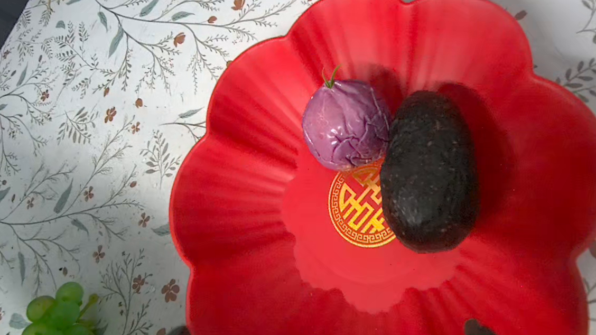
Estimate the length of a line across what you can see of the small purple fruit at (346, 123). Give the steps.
Actual size ≈ 5.3 cm
Edges: (346, 80), (346, 170)
Size in pixels = 170 - 80 = 90 px
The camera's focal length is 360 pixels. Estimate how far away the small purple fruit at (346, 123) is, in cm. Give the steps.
Depth = focal length * actual size / size in pixels = 360 * 5.3 / 90 = 21.2 cm
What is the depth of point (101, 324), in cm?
29.9
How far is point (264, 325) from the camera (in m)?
0.225
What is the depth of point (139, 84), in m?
0.374
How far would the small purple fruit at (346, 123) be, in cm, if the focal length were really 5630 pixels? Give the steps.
Depth = focal length * actual size / size in pixels = 5630 * 5.3 / 90 = 331.5 cm
